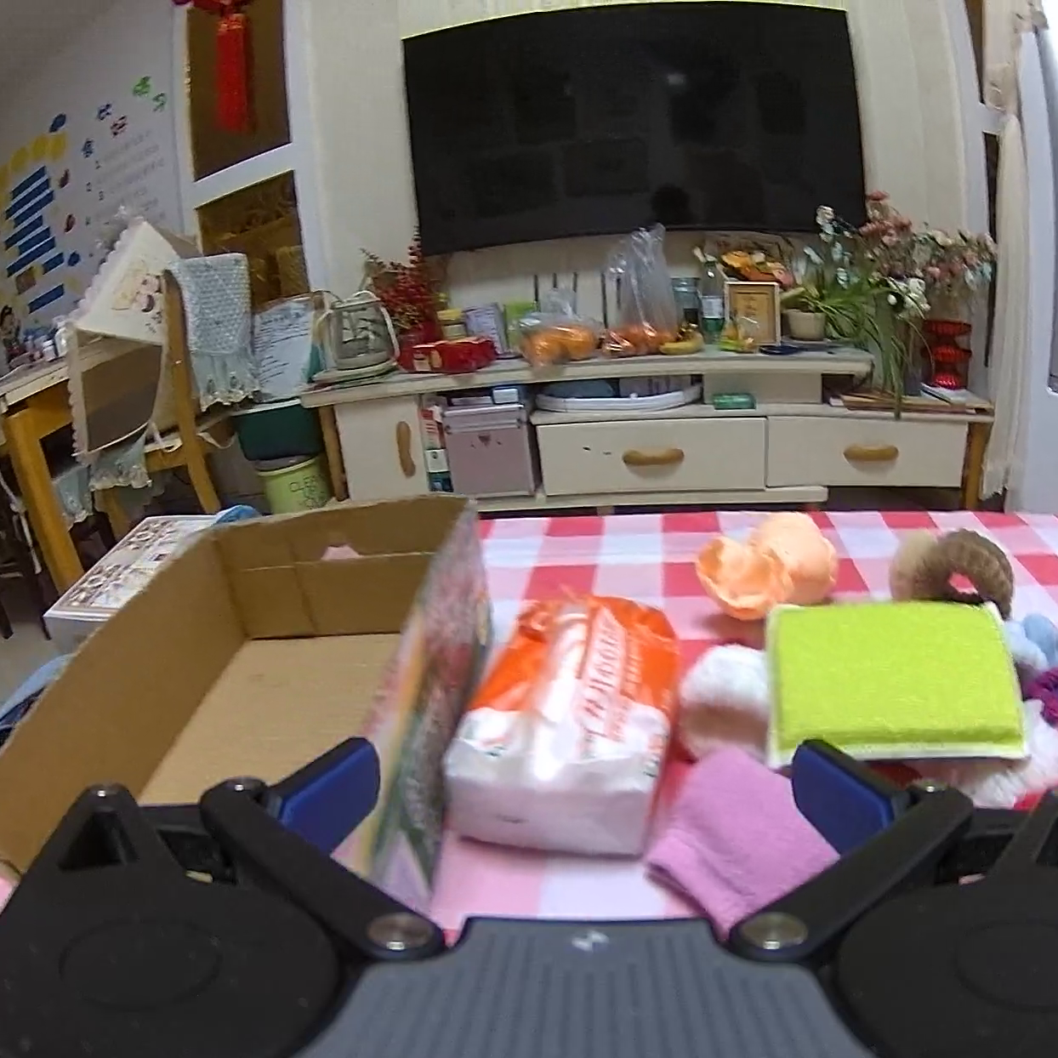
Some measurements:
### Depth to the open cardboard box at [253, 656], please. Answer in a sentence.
From where the picture was taken, the open cardboard box at [253, 656] is about 0.430 m away.

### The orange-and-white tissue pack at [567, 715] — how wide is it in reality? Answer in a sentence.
The true width of the orange-and-white tissue pack at [567, 715] is 0.093 m.

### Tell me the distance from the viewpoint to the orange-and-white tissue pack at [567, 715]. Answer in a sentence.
From the lens, the orange-and-white tissue pack at [567, 715] is about 0.261 m away.

